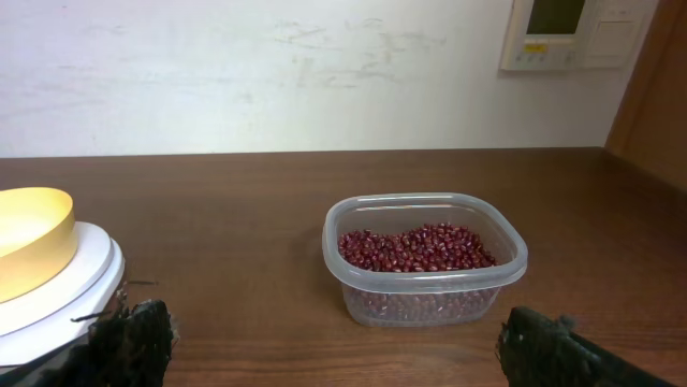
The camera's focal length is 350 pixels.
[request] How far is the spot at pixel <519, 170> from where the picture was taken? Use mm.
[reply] 574 mm
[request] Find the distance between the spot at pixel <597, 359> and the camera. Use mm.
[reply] 65 mm
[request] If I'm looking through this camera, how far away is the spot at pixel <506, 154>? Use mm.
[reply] 632 mm
